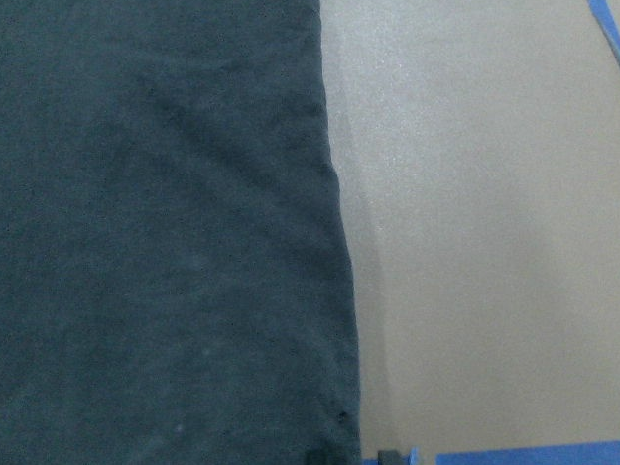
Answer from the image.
From this vantage point, how far off is the surface at (498, 354)? Measure in millimetres. approx. 177 mm
Range to the surface at (573, 249)? Measure in millimetres. approx. 191 mm
Is it more than 120 mm from the camera to the surface at (442, 450)? yep
Tell me the distance from the viewpoint to the surface at (610, 168). Measure in millimetres. approx. 205 mm
